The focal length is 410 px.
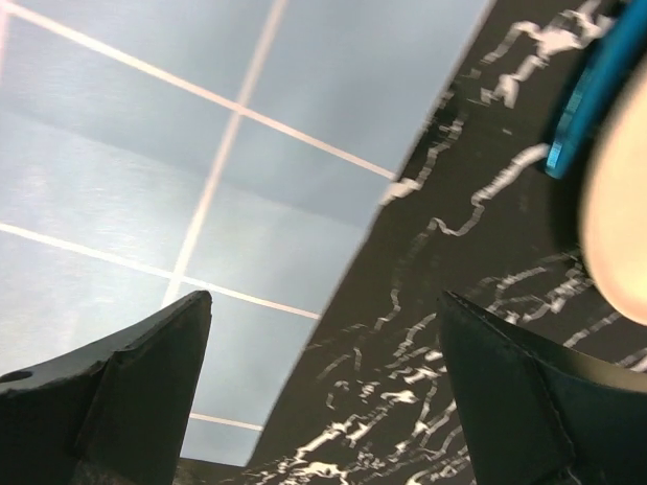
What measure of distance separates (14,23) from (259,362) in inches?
6.95

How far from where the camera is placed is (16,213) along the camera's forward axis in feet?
0.541

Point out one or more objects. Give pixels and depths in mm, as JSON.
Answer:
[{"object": "mat", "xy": [144, 181], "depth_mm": 169}]

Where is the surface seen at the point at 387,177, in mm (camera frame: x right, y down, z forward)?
(29, -30, 188)

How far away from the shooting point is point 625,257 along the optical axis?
8.77 inches

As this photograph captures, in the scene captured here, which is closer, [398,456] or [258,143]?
[258,143]

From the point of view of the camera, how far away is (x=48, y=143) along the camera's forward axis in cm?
15.6

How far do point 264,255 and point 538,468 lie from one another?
0.461ft

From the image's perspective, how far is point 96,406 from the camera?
0.251ft

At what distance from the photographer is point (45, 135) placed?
155mm

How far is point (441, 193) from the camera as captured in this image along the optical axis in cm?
19.7

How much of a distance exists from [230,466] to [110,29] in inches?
9.68

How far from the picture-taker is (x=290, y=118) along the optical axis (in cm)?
16.8

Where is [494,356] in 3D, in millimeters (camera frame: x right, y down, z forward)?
(42, 28, 98)

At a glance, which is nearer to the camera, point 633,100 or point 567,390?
point 567,390

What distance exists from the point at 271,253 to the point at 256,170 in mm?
41

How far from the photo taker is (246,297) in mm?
203

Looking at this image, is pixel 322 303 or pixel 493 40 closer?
pixel 493 40
